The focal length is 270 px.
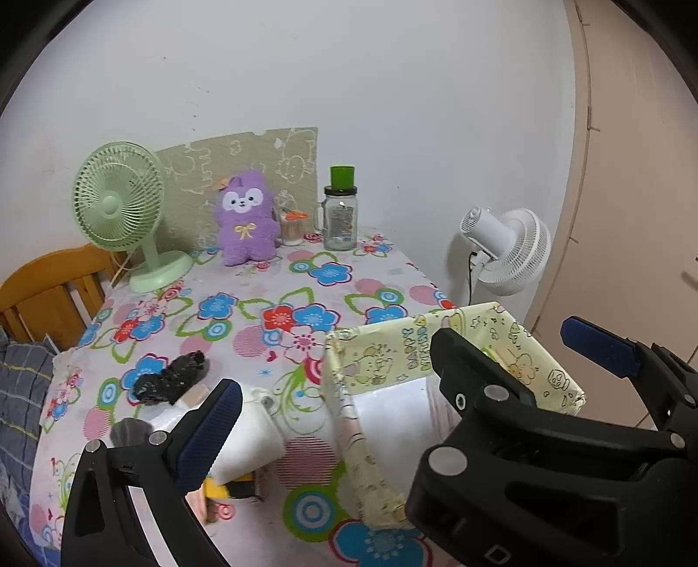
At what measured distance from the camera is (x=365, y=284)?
0.479m

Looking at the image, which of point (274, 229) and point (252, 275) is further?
point (274, 229)

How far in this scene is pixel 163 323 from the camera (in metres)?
0.372

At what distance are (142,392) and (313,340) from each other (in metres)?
0.233

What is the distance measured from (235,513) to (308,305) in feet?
1.044

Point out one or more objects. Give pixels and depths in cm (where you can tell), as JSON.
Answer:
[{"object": "small orange-lidded cup", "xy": [292, 227], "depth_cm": 59.2}, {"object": "green lid", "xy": [342, 178], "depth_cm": 51.0}, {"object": "purple plush", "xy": [247, 218], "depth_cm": 51.2}, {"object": "white soft pack", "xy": [253, 441], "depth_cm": 18.4}, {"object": "black crumpled cloth", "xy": [170, 380], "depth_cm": 25.3}, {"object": "green desk fan", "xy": [120, 210]}]

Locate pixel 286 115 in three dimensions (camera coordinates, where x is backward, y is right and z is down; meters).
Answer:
(-0.507, -0.154, -0.445)

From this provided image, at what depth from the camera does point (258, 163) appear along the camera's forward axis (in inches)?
21.85

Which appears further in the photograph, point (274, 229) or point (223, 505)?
point (274, 229)

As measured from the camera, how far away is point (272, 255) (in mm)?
557

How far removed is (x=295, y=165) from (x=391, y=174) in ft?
0.844

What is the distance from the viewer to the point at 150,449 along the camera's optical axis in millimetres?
56

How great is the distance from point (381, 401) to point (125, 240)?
0.516m

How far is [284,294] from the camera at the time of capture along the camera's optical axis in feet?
1.475

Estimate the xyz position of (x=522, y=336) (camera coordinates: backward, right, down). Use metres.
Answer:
(-0.229, 0.171, 0.032)

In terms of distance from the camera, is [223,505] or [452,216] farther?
[452,216]

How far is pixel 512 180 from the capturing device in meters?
0.763

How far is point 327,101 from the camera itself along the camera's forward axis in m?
0.511
